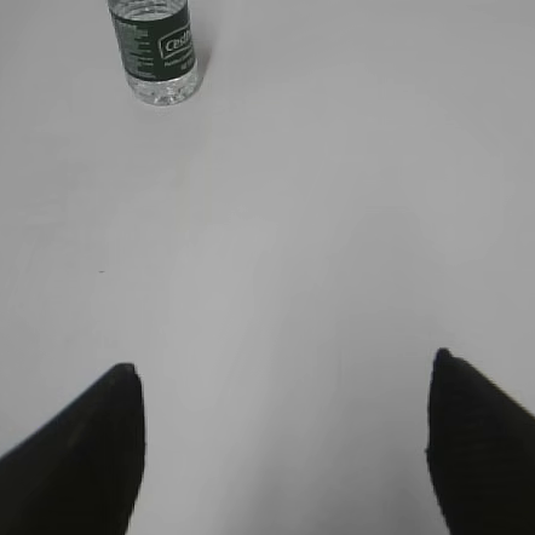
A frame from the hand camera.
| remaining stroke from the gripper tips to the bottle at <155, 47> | 39.6 centimetres |
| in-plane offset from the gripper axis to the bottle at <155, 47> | left: 9.4 centimetres and up: 3.8 centimetres |
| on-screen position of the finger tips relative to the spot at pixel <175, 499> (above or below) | above |
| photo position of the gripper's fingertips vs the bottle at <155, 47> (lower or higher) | lower |
